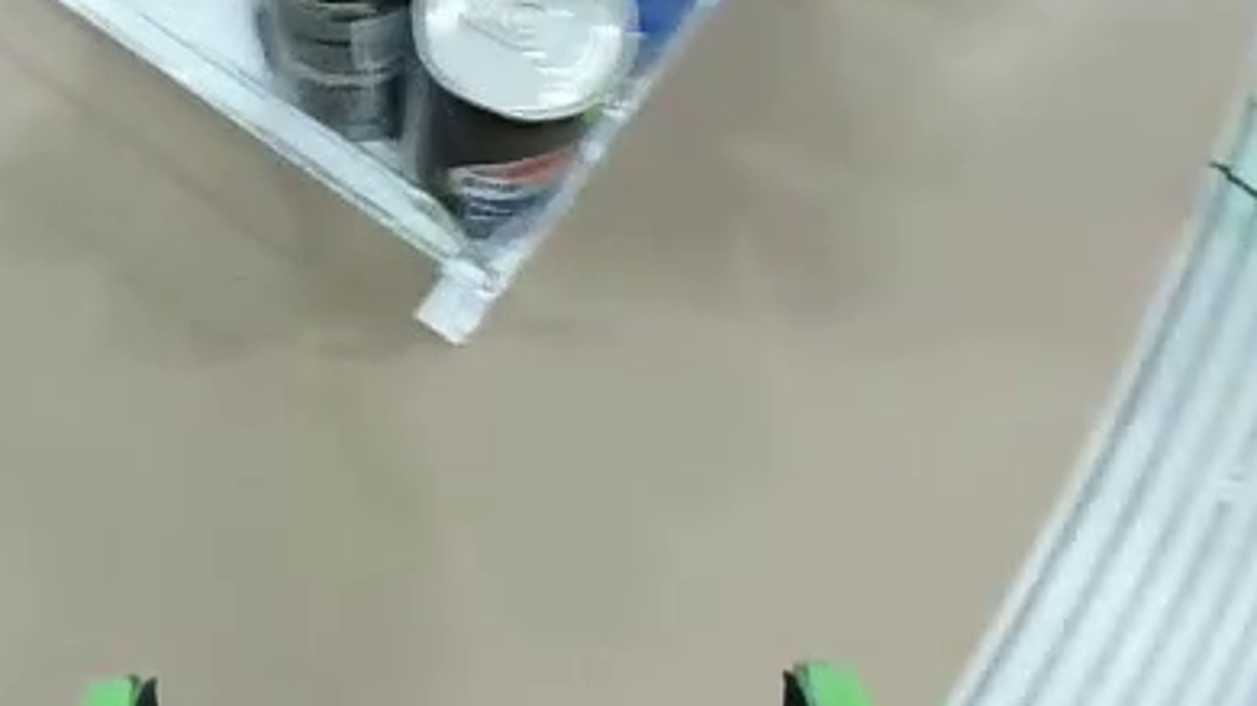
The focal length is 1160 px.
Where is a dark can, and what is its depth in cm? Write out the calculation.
Location: (523, 17)
Endpoints: (416, 77), (615, 88)
Span in the image = sqrt((615 - 416)^2 + (88 - 77)^2) = 199 px
Actual span ≈ 4.8 cm
Distance = focal length * actual span / span in the image = 1160 * 4.8 / 199 = 28.0 cm
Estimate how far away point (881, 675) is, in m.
0.382
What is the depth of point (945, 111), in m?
0.418
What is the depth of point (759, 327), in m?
0.397
